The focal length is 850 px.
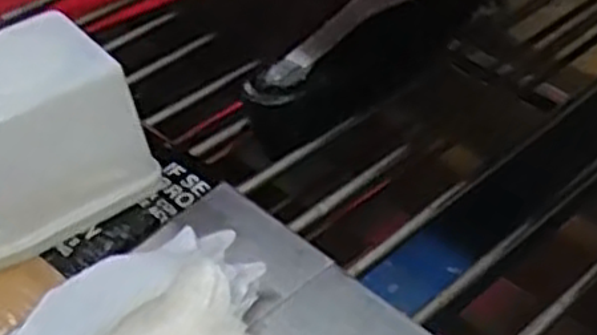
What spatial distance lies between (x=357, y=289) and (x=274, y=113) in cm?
20.9

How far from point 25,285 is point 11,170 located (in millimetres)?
75

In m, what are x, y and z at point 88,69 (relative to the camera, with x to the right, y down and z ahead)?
(-0.130, -0.060, 0.559)

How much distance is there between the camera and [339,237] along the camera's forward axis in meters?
0.634

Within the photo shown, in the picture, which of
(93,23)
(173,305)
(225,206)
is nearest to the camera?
(173,305)

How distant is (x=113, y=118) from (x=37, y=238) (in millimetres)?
94

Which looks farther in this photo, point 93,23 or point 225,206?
point 93,23

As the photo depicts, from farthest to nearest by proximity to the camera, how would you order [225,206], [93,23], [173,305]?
1. [93,23]
2. [225,206]
3. [173,305]

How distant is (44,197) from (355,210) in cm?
22.4

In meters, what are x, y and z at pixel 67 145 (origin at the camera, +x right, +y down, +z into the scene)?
(-0.146, -0.013, 0.566)

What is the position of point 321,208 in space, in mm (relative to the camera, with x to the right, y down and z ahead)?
(18, 32, 658)

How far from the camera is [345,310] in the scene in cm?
52.8

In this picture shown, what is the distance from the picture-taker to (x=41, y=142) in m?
0.556

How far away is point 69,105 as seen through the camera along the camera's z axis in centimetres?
55.5

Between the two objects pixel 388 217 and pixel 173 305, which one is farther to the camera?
pixel 388 217

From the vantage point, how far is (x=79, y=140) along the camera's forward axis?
0.568 meters

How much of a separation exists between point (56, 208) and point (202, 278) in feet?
0.423

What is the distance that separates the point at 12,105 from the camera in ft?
1.795

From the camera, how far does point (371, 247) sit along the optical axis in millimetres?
623

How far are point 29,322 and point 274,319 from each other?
141mm

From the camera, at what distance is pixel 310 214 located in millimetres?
652

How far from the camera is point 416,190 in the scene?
66.1cm
